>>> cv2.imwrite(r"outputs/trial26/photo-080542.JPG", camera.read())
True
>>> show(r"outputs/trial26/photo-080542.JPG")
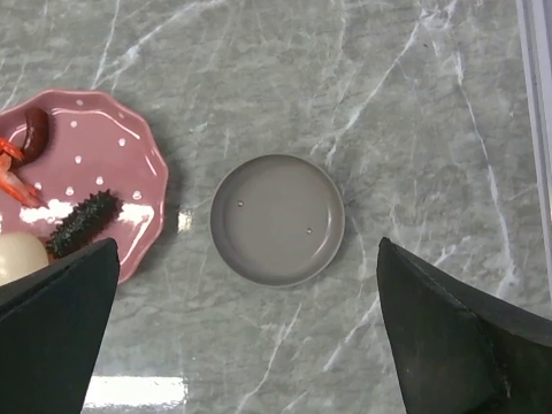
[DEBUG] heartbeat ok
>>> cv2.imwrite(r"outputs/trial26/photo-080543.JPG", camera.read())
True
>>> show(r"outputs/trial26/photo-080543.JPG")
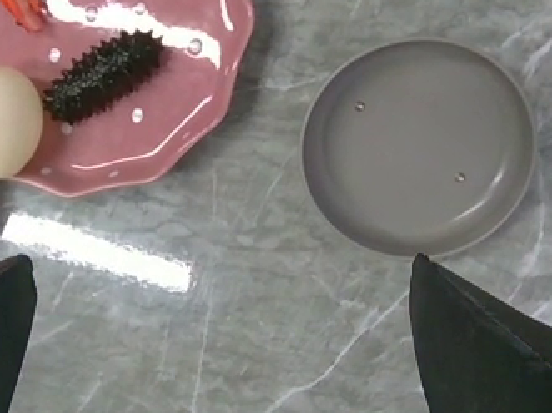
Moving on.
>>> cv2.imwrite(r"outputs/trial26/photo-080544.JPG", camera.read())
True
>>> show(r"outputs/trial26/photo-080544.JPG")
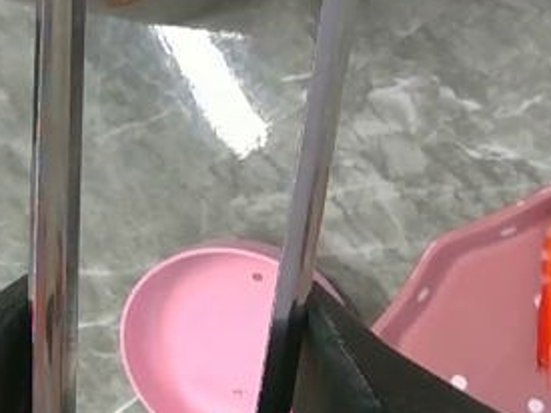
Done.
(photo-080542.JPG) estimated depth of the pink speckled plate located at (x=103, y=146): 40.9 centimetres
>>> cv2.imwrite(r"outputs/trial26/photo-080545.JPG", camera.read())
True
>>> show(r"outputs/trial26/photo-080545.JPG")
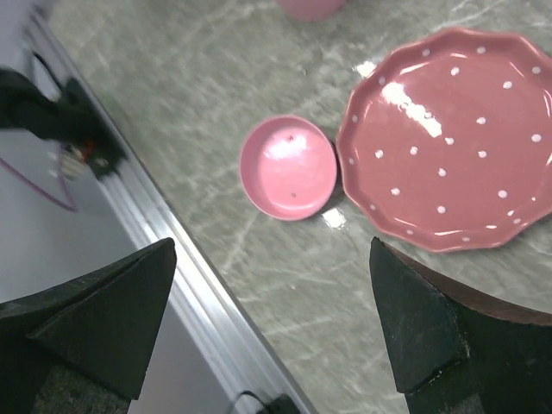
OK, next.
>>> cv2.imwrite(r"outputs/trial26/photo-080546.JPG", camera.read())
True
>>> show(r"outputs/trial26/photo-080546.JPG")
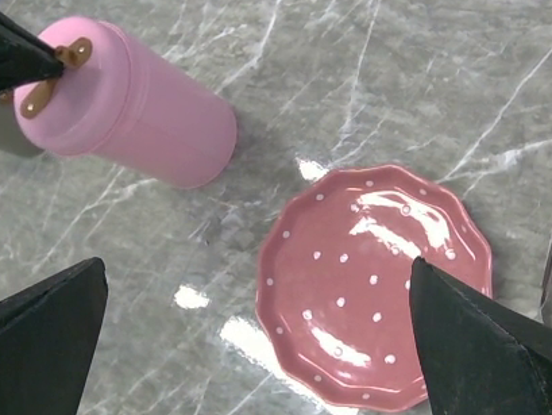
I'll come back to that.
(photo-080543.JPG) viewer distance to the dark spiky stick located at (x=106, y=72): 34.1 centimetres
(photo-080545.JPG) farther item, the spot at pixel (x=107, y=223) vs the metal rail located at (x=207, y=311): the spot at pixel (x=107, y=223)
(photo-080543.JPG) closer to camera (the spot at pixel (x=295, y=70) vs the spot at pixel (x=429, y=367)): the spot at pixel (x=429, y=367)
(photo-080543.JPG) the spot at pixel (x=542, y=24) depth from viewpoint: 33.5 centimetres
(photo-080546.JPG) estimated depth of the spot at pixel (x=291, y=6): 53.6 centimetres
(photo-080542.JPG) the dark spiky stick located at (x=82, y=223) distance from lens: 38.0 centimetres
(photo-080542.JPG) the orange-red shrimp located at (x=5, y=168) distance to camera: 39.7 centimetres
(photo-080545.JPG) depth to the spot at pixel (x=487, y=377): 6.3 centimetres
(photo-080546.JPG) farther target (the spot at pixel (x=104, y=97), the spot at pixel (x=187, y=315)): the spot at pixel (x=187, y=315)
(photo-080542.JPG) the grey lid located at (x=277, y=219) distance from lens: 39.4 centimetres
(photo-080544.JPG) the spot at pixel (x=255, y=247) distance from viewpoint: 34.8 centimetres
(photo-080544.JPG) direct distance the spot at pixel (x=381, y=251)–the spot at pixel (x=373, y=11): 10.7 centimetres
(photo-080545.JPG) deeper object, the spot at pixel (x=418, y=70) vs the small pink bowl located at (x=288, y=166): the small pink bowl located at (x=288, y=166)
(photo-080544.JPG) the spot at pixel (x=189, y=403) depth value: 39.1 centimetres
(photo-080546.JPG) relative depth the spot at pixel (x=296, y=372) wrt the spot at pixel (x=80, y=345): 30.8 centimetres
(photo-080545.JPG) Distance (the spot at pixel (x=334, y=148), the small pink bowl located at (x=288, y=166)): 6.1 centimetres
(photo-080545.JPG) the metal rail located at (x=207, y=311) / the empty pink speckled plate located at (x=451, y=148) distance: 35.1 centimetres
